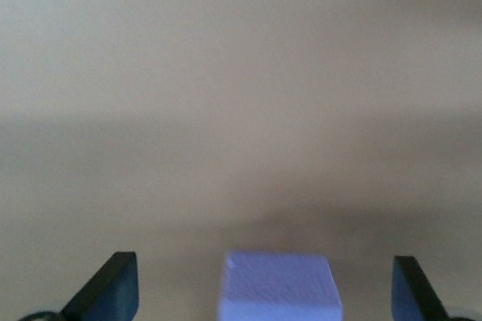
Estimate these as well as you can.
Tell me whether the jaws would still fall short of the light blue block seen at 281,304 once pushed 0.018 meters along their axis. Yes
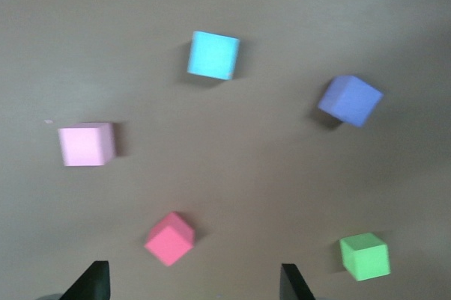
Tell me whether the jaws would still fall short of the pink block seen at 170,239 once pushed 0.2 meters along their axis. Yes
